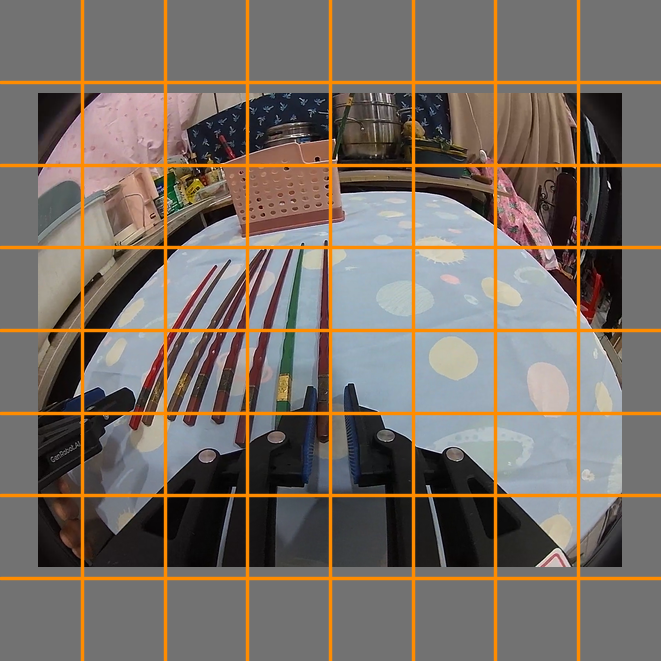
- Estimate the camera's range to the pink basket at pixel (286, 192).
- Around 29.6 centimetres
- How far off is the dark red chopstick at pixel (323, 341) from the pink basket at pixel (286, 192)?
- Around 27.6 centimetres
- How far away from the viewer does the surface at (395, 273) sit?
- Around 20.8 centimetres
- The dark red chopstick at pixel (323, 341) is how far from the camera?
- Around 15.9 centimetres
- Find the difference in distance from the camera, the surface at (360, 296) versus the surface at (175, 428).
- Around 6.7 centimetres
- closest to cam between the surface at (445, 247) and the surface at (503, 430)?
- The surface at (503, 430)
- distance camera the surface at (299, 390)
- Around 13.7 centimetres
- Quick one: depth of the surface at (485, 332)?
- Around 14.4 centimetres
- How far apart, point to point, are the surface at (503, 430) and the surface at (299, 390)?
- Around 12.9 centimetres
